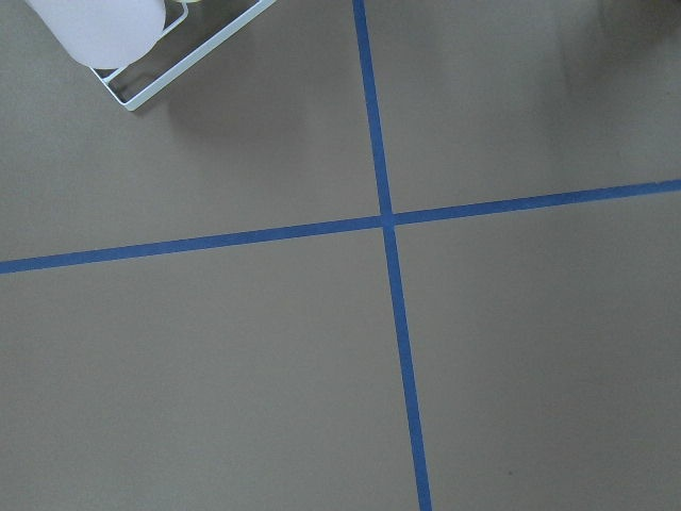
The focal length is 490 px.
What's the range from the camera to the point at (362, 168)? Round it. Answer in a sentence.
I'd say 0.42 m.
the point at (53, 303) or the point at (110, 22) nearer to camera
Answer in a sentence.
Pretty sure it's the point at (110, 22).
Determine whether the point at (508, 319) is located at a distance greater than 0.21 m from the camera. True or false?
true
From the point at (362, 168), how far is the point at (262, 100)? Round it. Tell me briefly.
About 0.10 m, straight-line.
